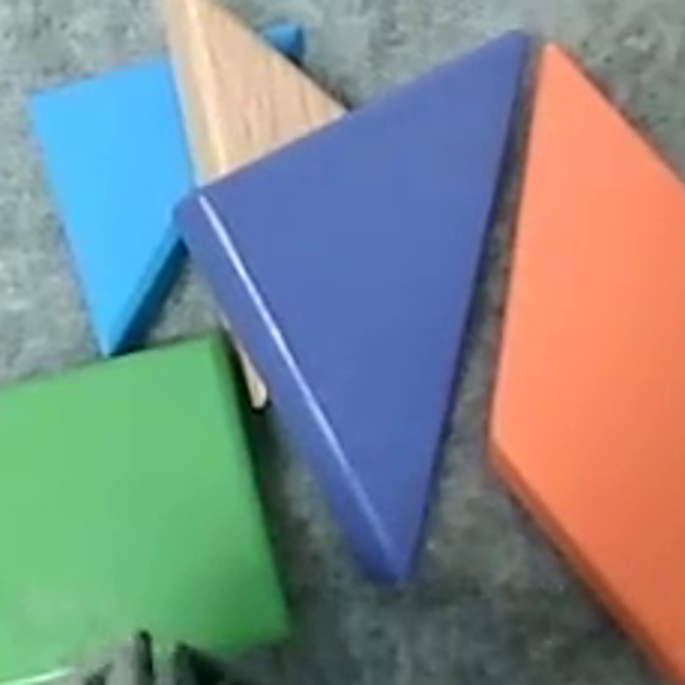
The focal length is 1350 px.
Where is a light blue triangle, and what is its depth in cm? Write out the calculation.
Location: (109, 174)
Edge pixels: (95, 76), (158, 304)
Apparent size = sqrt((158 - 95)**2 + (304 - 76)**2) = 237 px
Real size ~ 2.8 cm
Distance from the camera = focal length * real size / apparent size = 1350 * 2.8 / 237 = 15.9 cm
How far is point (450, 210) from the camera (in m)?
0.148
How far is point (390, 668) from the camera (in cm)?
15.0
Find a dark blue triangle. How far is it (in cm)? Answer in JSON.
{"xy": [372, 297], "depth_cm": 14.3}
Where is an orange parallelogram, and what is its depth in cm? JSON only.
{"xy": [623, 354], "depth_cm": 14.4}
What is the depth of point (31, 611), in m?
0.140
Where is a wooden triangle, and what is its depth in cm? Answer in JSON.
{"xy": [234, 79], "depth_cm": 14.8}
